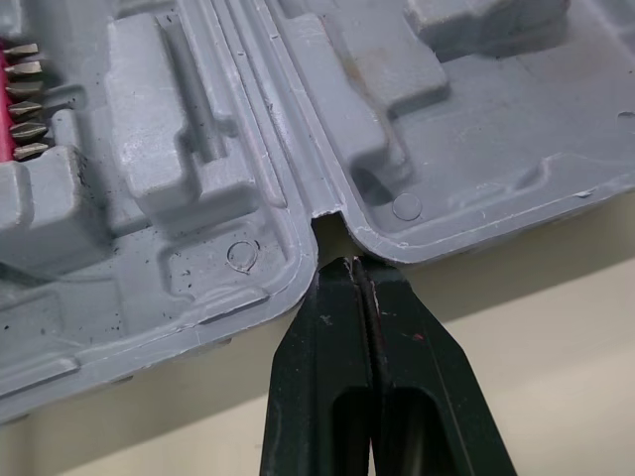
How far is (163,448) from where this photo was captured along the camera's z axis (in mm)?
97

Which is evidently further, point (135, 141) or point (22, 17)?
point (22, 17)

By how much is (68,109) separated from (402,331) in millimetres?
118

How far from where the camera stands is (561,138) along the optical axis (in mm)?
112

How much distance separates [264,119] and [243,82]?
0.53 inches

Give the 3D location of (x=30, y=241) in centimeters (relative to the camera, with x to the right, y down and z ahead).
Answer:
(-7.3, 0.1, 9.6)

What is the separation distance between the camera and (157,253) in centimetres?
10.8

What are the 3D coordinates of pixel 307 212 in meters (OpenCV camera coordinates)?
(-0.003, -0.005, 0.090)

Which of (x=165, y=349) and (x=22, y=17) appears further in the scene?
(x=22, y=17)

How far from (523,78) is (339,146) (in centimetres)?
6.8

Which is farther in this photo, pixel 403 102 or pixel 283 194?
pixel 403 102

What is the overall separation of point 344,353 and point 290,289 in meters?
0.023

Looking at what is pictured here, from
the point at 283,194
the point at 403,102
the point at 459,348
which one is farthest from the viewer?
the point at 403,102

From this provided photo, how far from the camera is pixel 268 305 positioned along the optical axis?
0.271 ft

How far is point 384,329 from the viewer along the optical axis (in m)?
0.065

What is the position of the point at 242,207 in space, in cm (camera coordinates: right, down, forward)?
(-2.1, -0.8, 10.8)

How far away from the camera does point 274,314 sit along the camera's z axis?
0.268 feet

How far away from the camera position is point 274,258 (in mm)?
103

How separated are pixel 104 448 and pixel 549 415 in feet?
0.372

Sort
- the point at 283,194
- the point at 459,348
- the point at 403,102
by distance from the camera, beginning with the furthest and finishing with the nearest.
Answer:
the point at 403,102 > the point at 283,194 > the point at 459,348

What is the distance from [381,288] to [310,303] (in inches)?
0.57

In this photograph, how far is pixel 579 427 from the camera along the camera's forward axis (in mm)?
95

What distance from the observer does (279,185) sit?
0.305 ft
